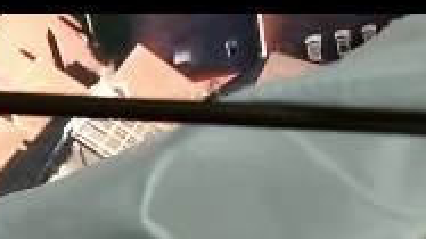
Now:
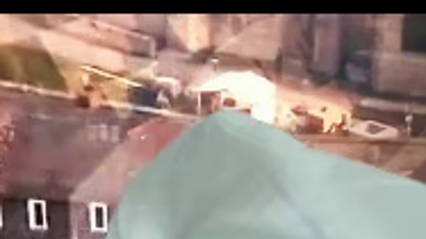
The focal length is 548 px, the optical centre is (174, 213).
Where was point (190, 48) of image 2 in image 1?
out of view
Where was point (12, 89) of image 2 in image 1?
out of view
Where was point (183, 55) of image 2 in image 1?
out of view
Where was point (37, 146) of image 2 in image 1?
out of view
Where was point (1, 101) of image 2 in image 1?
out of view
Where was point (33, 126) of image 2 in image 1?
out of view
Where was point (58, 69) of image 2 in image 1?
out of view
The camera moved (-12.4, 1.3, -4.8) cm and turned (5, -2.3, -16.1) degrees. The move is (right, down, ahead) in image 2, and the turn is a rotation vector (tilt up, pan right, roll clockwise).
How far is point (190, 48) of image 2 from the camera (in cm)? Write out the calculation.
In image 1: out of view, so can't triangulate
Depth by eye ≈ 31.5 cm
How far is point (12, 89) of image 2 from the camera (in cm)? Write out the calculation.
In image 1: out of view, so can't triangulate
Depth by eye ≈ 29.3 cm
